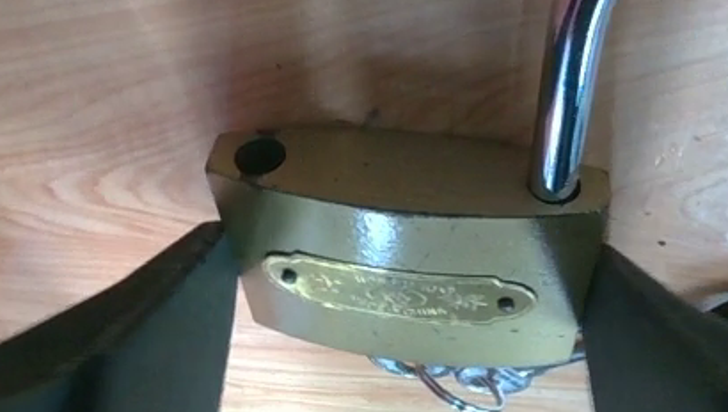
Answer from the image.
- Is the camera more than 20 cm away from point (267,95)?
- no
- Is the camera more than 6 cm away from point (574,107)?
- yes
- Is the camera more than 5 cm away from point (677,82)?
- yes
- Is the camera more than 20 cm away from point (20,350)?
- no
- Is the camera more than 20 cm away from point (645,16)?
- no
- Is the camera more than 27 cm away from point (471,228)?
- no
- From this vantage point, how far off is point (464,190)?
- roughly 12.0 cm
